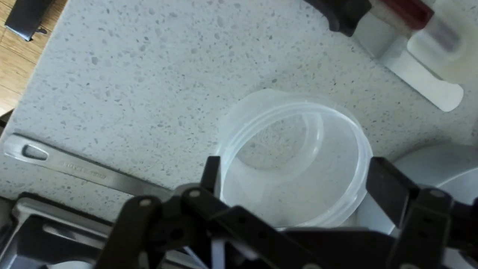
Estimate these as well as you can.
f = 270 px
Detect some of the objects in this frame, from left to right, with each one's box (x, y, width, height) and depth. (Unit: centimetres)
metal utensil: [4, 134, 168, 67]; 21.5 cm
metal utensil: [353, 12, 110, 100]; 22.7 cm
gray bowl: [357, 144, 121, 125]; 23.4 cm

